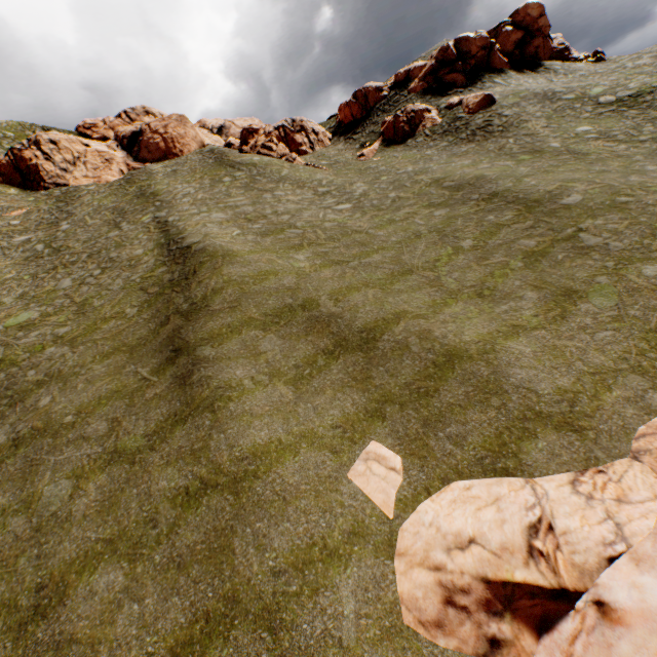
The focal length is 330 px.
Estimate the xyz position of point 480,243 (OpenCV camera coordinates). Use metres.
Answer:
(8.33, -4.63, 17.95)

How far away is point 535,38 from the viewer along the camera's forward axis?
140 feet

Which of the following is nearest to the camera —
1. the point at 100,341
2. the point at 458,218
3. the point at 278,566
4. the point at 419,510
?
the point at 278,566

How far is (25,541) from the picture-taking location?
995 centimetres

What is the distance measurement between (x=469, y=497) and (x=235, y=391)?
323 inches

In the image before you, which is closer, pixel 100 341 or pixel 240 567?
pixel 240 567

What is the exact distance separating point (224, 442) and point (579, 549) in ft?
30.7

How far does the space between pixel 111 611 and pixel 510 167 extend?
3146cm

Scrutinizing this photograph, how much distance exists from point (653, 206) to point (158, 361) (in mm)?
24382

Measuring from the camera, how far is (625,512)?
7020 mm

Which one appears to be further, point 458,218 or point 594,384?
point 458,218

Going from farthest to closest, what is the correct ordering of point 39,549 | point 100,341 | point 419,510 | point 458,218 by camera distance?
point 458,218 → point 100,341 → point 39,549 → point 419,510

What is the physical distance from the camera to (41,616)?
8.30 m

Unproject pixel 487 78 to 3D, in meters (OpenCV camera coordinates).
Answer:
(18.56, -29.25, 38.44)

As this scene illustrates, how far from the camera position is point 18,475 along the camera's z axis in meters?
11.8

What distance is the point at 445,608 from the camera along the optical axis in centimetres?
683

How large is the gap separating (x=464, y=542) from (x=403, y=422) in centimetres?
369

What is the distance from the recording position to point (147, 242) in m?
24.4

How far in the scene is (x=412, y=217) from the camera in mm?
22719

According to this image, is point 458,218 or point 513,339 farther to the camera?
point 458,218

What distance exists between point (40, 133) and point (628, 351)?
2334 inches

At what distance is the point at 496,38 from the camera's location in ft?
146

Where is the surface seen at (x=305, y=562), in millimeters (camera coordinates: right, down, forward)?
(-549, 5554, 7812)
